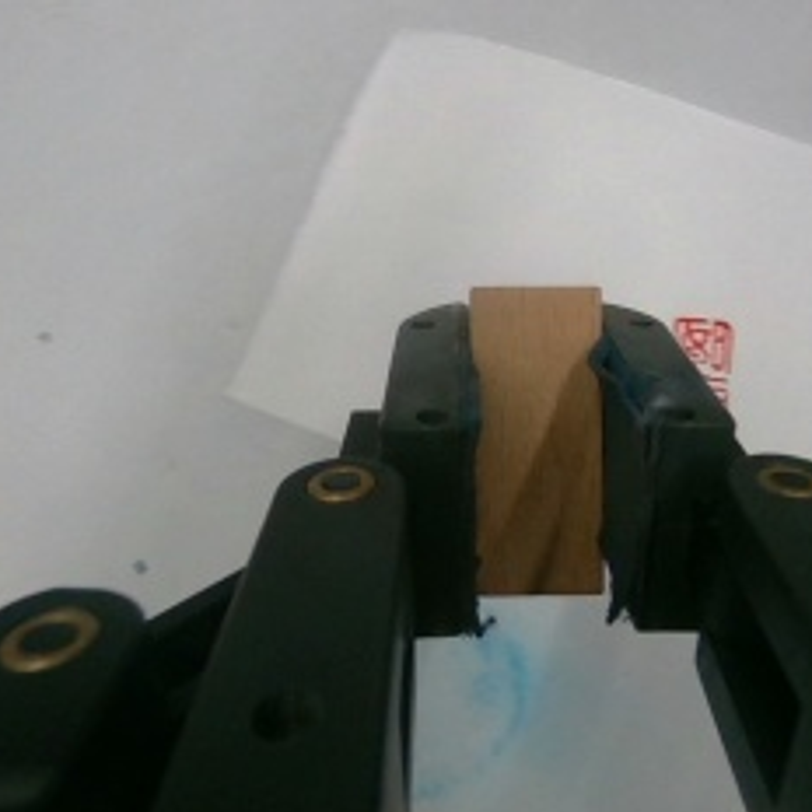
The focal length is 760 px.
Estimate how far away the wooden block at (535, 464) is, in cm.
10.2
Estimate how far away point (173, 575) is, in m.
0.163
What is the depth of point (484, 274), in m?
0.173
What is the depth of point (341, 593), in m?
0.063
